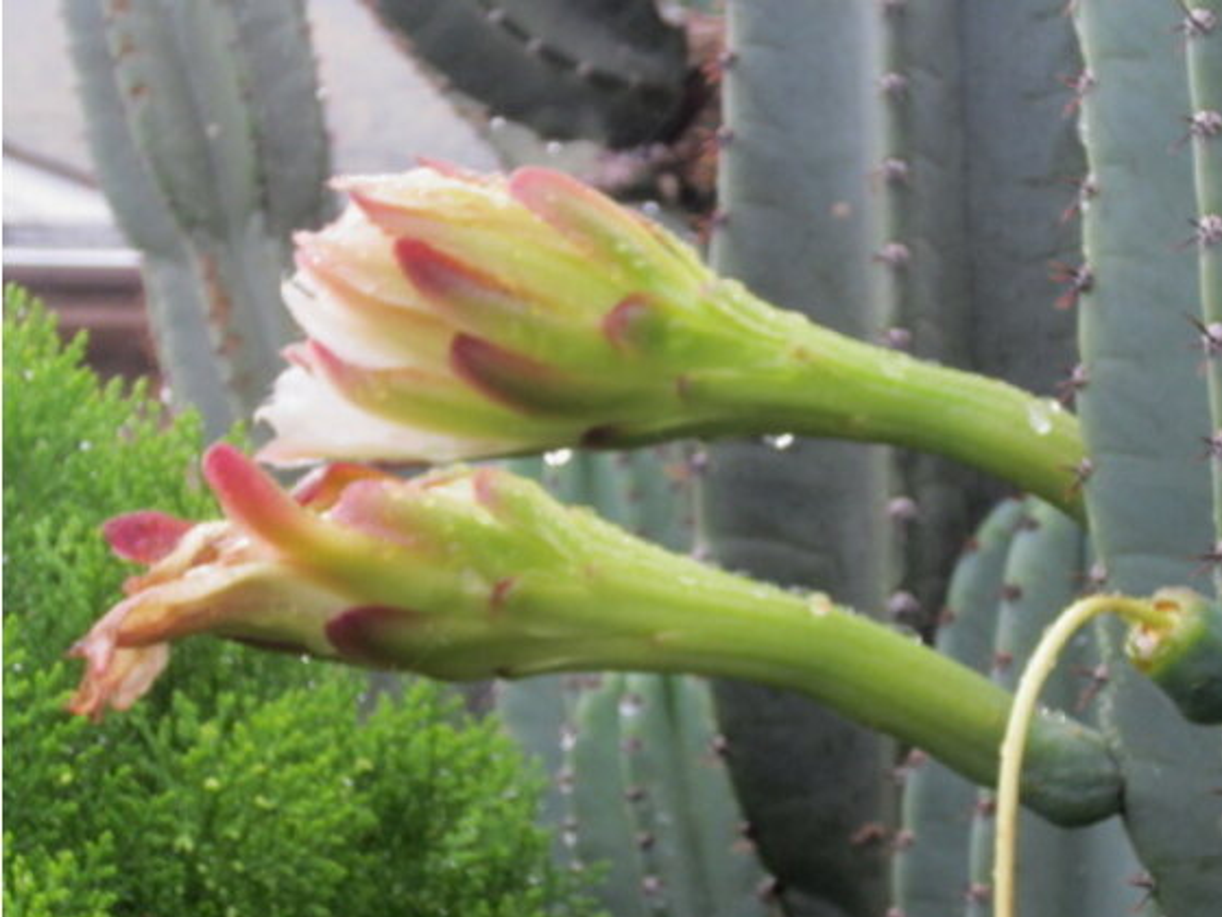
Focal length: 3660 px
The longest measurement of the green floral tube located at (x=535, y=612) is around 6.1 inches.
